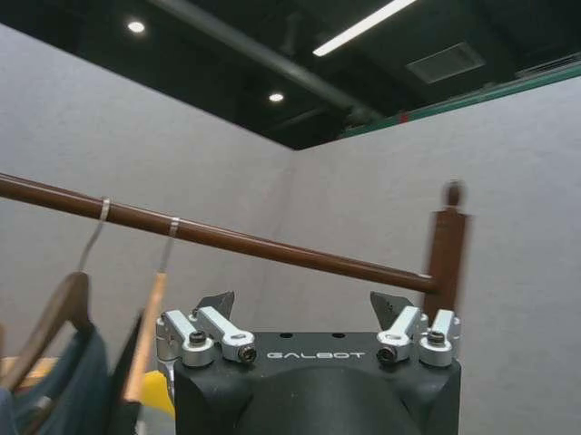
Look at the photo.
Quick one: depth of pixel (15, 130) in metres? 1.27 m
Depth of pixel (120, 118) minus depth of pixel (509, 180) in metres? 0.44 m
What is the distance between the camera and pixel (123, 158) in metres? 1.44 m
